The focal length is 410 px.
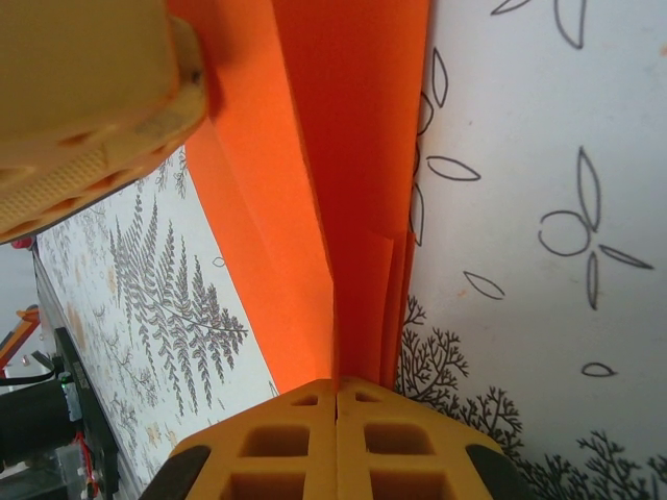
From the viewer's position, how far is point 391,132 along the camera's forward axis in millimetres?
74

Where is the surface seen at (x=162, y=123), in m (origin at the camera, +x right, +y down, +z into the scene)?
(-0.026, -0.019, 0.062)

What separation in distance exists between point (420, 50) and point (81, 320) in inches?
15.38

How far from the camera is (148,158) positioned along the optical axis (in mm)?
75

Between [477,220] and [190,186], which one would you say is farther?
[190,186]

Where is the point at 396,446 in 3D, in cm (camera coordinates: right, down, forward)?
(1.1, 3.6, 7.4)

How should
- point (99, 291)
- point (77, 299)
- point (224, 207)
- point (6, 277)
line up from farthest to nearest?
point (6, 277) > point (77, 299) > point (99, 291) > point (224, 207)

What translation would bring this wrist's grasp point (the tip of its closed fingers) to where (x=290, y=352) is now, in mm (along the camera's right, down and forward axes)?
(-12, -7, 16)

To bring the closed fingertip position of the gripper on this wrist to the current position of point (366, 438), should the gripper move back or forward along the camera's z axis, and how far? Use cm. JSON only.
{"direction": "back", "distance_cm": 2.2}

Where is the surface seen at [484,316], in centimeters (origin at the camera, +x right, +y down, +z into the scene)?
(2.5, 1.1, 6.8)

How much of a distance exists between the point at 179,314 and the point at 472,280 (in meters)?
0.140

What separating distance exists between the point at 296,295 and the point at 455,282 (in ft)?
0.130

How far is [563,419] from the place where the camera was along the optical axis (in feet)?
0.199

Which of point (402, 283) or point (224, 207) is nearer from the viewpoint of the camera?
point (402, 283)

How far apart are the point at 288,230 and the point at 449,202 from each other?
0.037 meters

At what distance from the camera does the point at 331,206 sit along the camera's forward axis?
82 mm

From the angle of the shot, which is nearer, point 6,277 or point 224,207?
point 224,207

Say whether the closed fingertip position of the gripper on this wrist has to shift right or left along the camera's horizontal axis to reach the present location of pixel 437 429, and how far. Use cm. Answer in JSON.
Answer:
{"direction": "right", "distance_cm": 1.7}

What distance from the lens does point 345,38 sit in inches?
2.85

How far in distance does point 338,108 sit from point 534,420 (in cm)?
6.3

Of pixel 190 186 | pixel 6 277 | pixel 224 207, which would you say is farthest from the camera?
pixel 6 277

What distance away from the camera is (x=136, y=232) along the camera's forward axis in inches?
8.08

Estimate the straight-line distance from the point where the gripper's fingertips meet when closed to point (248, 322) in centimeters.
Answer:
4.7

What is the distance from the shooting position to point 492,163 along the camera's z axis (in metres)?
0.063

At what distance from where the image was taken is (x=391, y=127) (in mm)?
74

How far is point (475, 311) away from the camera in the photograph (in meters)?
0.069

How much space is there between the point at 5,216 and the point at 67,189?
0.036 ft
